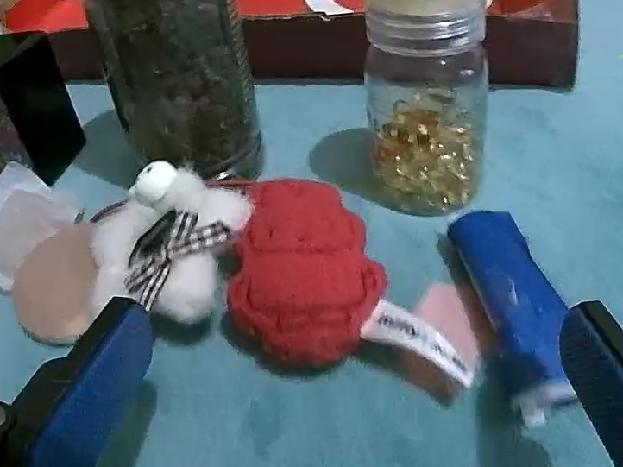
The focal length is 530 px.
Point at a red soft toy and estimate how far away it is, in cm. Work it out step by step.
Location: (302, 290)
Edges: (240, 261), (385, 289)
Size in the image = √((385 - 240)² + (289 - 261)²) = 148 px
True size ≈ 4.2 cm
Distance = focal length × true size / size in the image = 530 × 4.2 / 148 = 15.0 cm
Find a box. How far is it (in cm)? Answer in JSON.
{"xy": [0, 99], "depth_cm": 19.1}
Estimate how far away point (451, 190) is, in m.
0.192
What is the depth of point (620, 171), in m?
0.205
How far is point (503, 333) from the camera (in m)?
0.136
